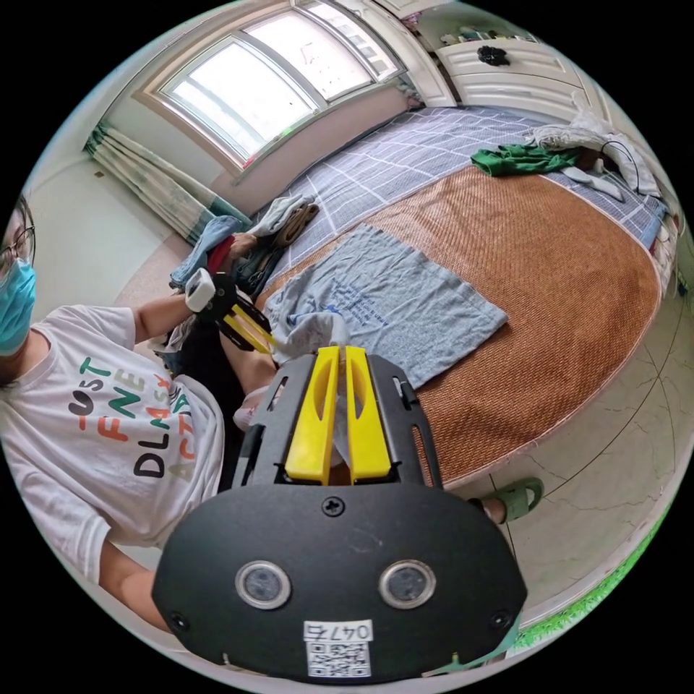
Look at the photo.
**Question:** Need the farther of the point at (x=256, y=389) and the point at (x=367, y=238) from the camera.
**Answer:** The point at (x=367, y=238).

**Question:** Who is nearer to the camera, the point at (x=191, y=341) or the point at (x=446, y=457)?
**Answer:** The point at (x=446, y=457).

**Question:** how far the point at (x=347, y=287) from the point at (x=202, y=370)
[inches] Round it.
**Answer:** About 20 inches.

